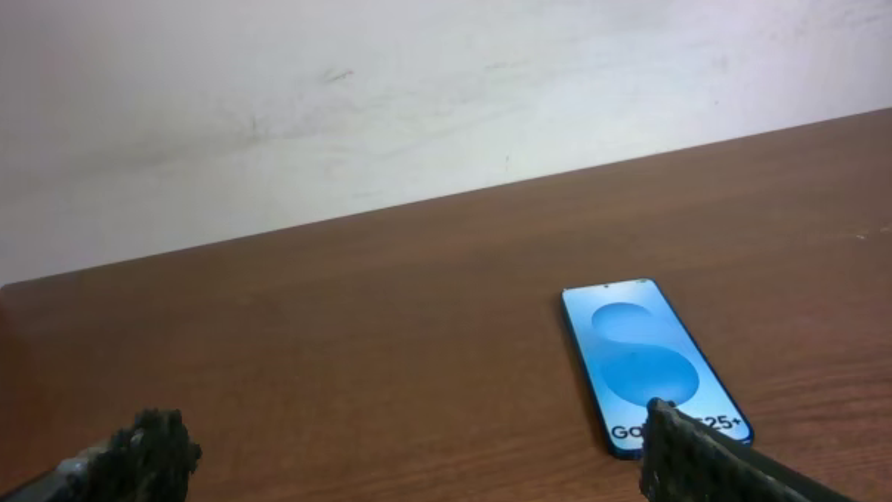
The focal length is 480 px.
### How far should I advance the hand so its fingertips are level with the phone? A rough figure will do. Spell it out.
eighteen centimetres

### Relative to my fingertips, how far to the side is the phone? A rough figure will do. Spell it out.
fifteen centimetres right

